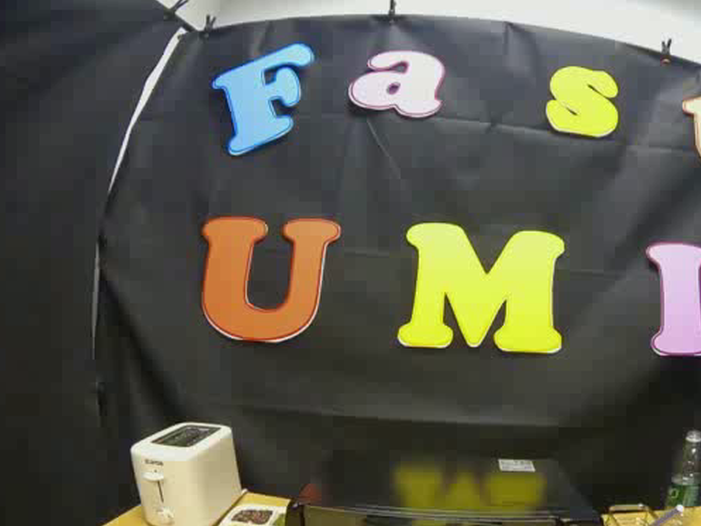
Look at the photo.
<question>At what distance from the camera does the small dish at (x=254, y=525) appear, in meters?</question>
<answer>0.592 m.</answer>
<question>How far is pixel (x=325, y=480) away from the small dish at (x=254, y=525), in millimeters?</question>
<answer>252 mm.</answer>
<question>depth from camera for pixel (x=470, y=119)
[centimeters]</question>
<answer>100.3 cm.</answer>
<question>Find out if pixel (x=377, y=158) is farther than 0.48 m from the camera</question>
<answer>Yes.</answer>
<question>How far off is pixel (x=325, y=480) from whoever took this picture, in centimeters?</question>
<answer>46.6 cm.</answer>
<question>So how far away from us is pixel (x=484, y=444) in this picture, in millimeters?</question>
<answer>781 mm.</answer>
